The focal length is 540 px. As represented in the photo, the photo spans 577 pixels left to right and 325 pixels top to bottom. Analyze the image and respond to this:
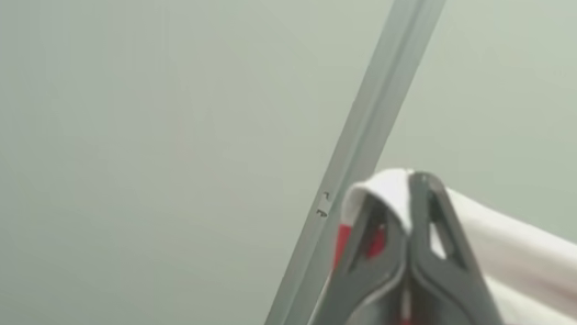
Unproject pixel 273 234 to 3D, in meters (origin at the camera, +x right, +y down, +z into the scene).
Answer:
(-0.018, 0.099, 0.756)

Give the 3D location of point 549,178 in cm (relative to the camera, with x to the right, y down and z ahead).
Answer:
(42.7, 2.6, 82.1)

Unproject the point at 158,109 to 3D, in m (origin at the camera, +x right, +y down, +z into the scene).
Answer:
(-0.149, -0.063, 0.669)

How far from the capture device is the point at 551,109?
0.778m

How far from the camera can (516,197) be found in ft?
2.688

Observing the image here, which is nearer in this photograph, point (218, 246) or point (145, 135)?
point (145, 135)

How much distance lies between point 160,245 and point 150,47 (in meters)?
0.252

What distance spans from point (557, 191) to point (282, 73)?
0.506 m

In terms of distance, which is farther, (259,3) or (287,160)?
(287,160)

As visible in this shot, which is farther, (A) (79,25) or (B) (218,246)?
(B) (218,246)

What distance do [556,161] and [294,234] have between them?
1.445ft

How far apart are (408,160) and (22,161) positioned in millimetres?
476

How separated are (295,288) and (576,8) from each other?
0.585 m

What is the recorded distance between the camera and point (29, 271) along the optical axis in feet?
2.310

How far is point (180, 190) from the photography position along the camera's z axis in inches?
27.89

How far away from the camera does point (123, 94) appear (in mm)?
656

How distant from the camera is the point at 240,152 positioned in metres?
0.707

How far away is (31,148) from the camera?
65.6 cm

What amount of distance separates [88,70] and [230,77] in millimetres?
154

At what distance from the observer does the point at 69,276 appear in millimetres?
716

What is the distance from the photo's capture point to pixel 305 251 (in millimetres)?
776
